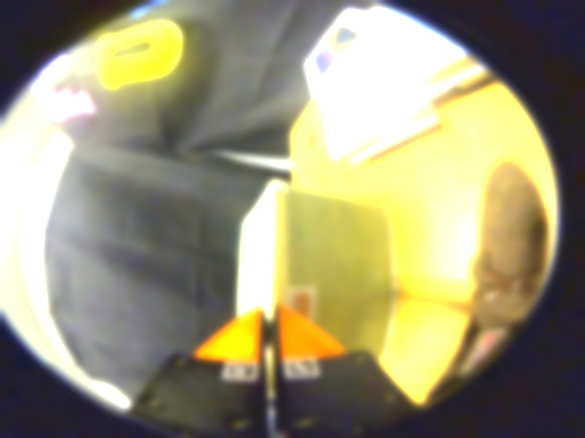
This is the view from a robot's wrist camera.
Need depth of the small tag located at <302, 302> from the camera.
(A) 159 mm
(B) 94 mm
A
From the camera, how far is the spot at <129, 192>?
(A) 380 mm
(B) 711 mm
B
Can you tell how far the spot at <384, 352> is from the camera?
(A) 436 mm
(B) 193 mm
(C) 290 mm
B
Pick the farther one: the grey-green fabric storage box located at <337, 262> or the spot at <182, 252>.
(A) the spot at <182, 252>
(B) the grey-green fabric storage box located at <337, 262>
A
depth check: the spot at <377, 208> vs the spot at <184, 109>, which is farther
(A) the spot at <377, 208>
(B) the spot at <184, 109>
B
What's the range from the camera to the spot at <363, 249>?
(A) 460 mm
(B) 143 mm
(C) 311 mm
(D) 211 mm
D
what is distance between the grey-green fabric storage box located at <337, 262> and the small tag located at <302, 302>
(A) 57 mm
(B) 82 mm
A
